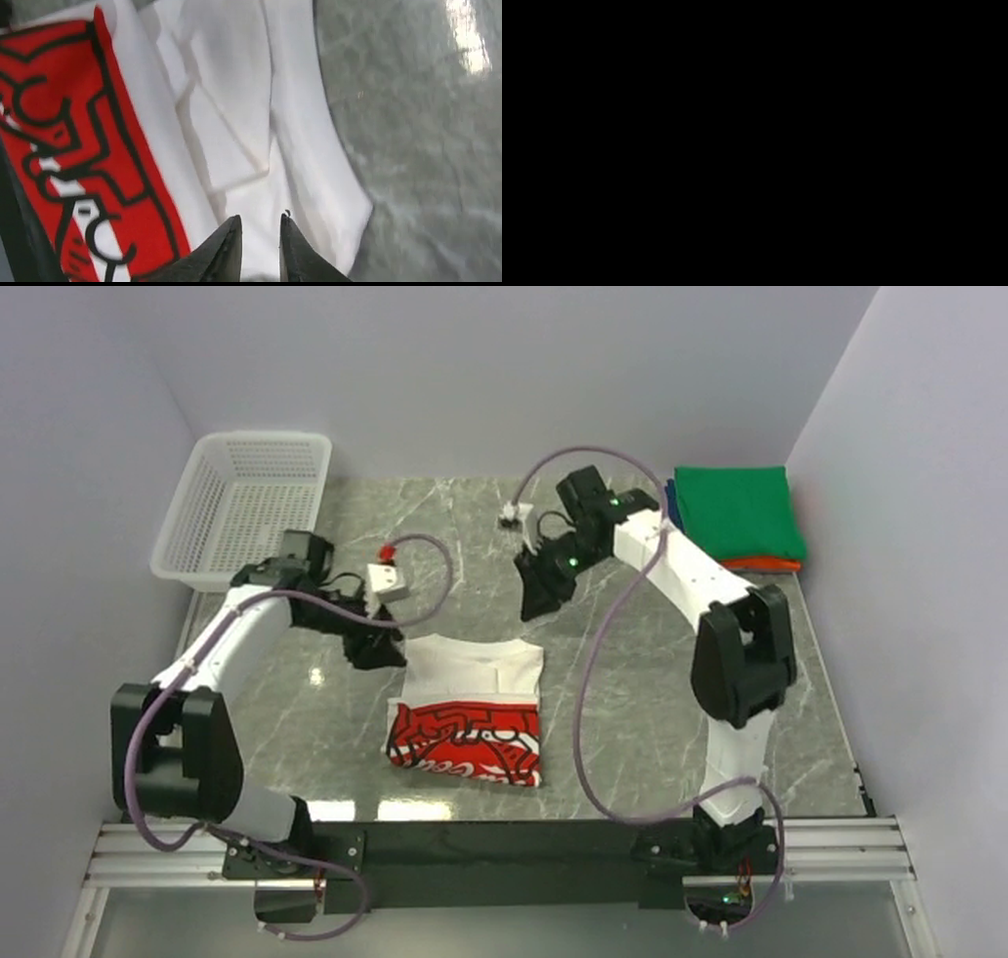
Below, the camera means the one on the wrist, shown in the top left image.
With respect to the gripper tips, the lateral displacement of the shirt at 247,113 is 0.015 meters left.
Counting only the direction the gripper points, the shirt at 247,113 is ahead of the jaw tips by 0.137 meters.
